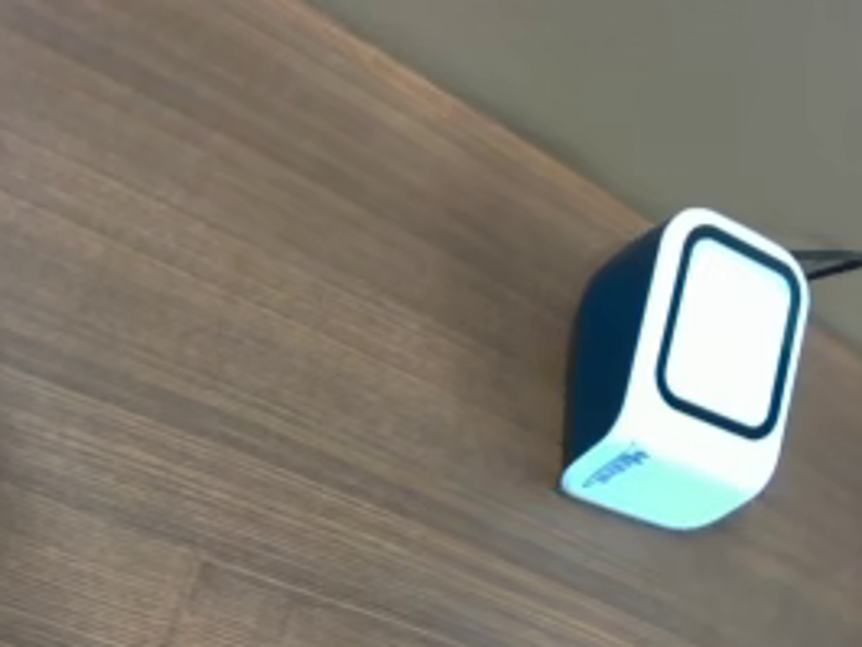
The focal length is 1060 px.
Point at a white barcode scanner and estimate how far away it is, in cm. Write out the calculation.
Position in the image: (697, 300)
Endpoints: (620, 513), (749, 229)
Span in pixels = √((749 - 620)² + (513 - 229)²) = 312 px
Actual span ≈ 14.0 cm
Depth = focal length · actual span / span in pixels = 1060 · 14.0 / 312 = 47.6 cm
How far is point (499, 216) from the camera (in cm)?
52.8
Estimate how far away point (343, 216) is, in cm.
47.6
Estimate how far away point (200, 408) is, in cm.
40.7
